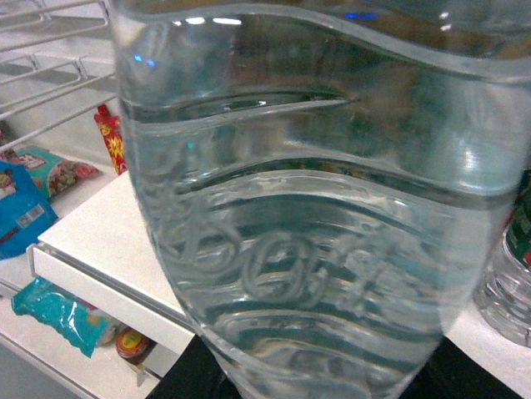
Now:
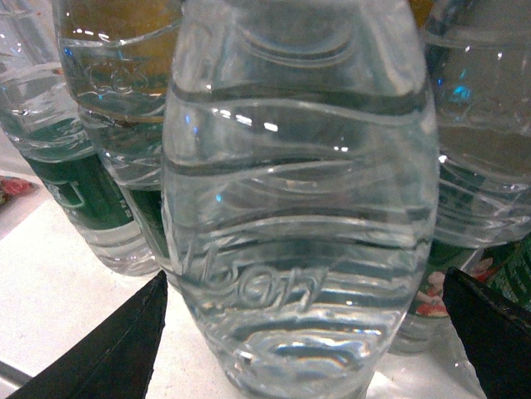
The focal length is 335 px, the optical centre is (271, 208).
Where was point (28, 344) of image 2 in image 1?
[118, 267]
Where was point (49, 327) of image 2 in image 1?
[134, 257]
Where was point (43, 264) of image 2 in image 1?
[129, 212]
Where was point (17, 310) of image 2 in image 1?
[108, 242]
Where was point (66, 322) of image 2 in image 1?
[147, 255]
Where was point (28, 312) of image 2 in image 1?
[117, 245]
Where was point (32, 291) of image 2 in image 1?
[119, 231]
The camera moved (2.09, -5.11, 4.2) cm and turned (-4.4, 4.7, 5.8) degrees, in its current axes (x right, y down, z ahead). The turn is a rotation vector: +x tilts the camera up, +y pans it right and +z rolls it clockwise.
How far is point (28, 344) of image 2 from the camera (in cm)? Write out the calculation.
Match in image 1: (118, 267)
Lens distortion: small
With the camera's turn undone = (118, 267) rotated by (4.4, -4.7, -5.8) degrees = (91, 260)
Parallax in y = 260 - 344 = -84 px
Pixels from centre = 260 - 208 = 52 px
Depth = (focal length * move down - pixels from centre * move ahead) / parallax = (335 * (-5.11) - 52 * 4.2) / (-84) = (-1711.85 - 218.4) / (-84) = -1930.25 / (-84) = 23.0 cm
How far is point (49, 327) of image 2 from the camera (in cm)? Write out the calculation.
Match in image 1: (134, 257)
Lens distortion: small
With the camera's turn undone = (134, 257) rotated by (4.4, -4.7, -5.8) degrees = (107, 248)
Parallax in y = 248 - 327 = -79 px
Pixels from centre = 248 - 208 = 40 px
Depth = (focal length * move down - pixels from centre * move ahead) / parallax = (335 * (-5.11) - 40 * 4.2) / (-79) = (-1711.85 - 168) / (-79) = -1879.85 / (-79) = 23.8 cm
